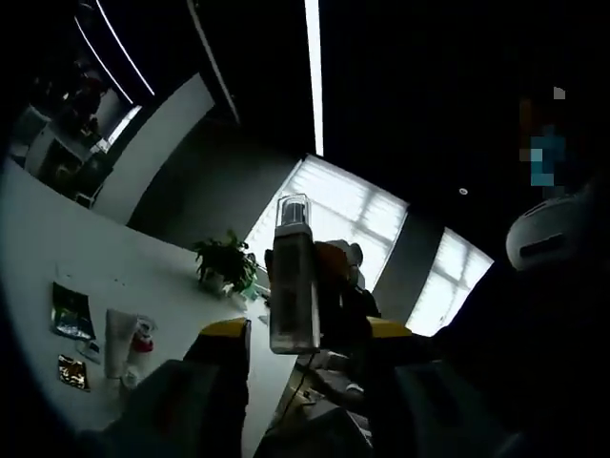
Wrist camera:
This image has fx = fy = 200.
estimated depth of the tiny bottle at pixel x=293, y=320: 111 mm.
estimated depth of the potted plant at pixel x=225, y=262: 993 mm.
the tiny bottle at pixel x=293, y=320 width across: 27 mm.
